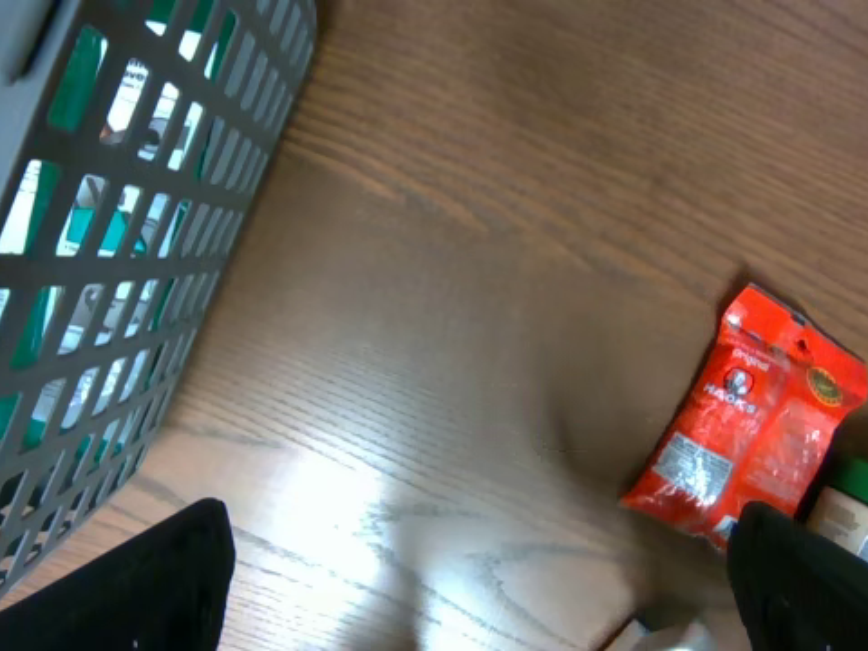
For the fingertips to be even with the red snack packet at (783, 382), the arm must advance 25 cm.
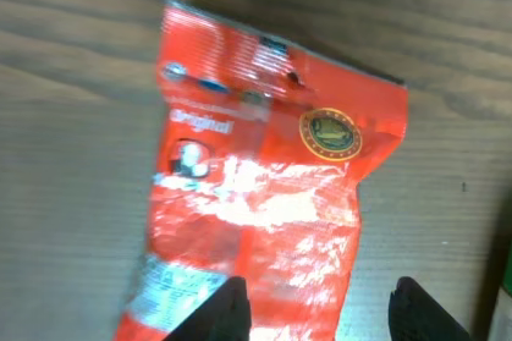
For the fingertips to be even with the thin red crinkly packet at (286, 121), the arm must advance 9 cm.
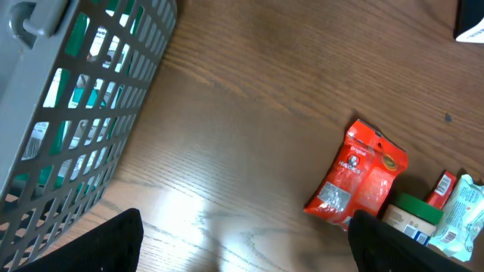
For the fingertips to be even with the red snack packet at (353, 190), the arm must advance 23 cm.
